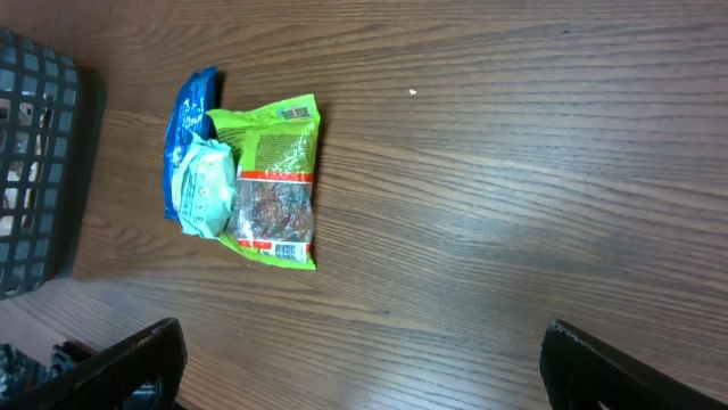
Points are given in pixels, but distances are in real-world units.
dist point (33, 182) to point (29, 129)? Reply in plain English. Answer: I get 72mm.
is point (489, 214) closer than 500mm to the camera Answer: Yes.
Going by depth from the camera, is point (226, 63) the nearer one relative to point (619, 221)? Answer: No.
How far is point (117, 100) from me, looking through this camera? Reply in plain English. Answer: Close to 540mm.
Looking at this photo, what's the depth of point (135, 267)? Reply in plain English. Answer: About 516mm from the camera.
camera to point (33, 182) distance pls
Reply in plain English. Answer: The camera is 493mm from point (33, 182).
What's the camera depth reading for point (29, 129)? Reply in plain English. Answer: I'd estimate 474mm.
